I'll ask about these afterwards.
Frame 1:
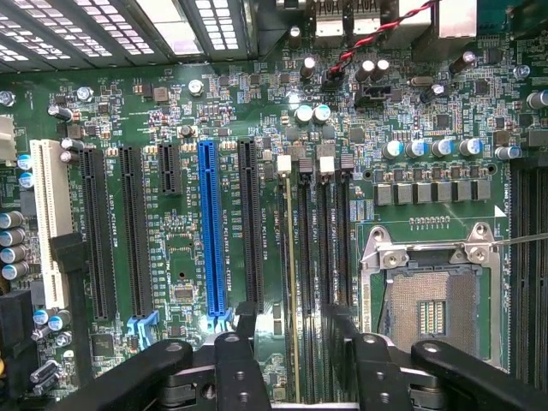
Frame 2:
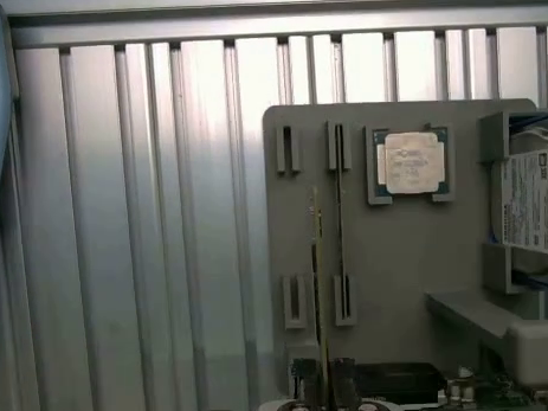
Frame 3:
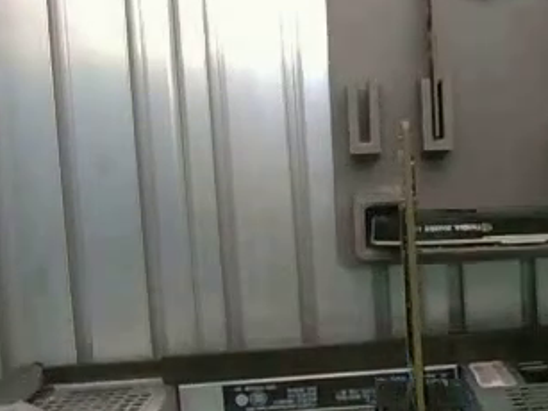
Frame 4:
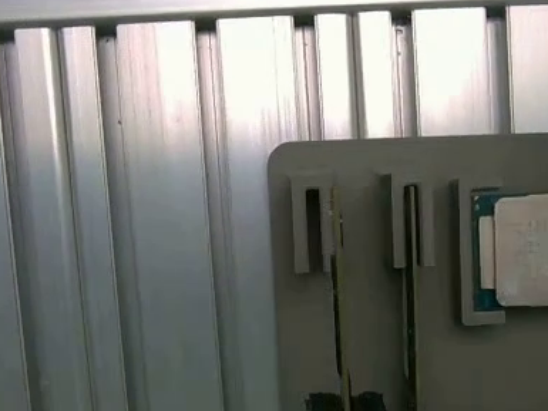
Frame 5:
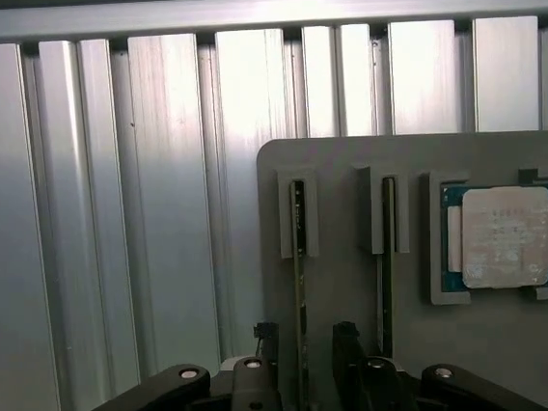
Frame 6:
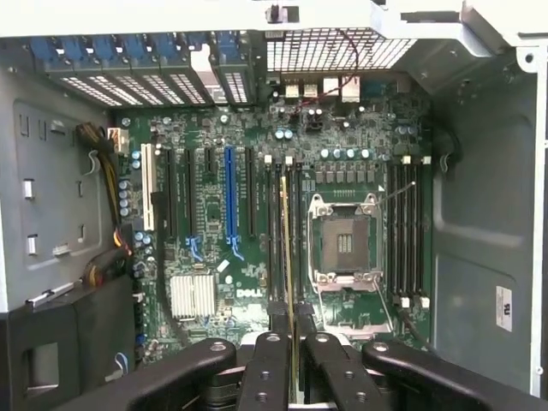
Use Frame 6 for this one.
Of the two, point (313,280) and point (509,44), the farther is point (313,280).
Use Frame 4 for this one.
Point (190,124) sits 235 mm from the camera.
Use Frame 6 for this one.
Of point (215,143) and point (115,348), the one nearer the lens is point (115,348).
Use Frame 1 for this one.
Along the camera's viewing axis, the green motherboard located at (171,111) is 178 mm out.
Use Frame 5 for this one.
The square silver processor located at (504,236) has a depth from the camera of 157 mm.
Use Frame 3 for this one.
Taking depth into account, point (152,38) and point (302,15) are 79 mm apart.
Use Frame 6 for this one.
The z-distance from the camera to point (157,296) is 353 mm.
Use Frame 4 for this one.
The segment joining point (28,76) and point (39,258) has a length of 74 mm.
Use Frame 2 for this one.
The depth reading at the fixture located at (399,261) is 343 mm.
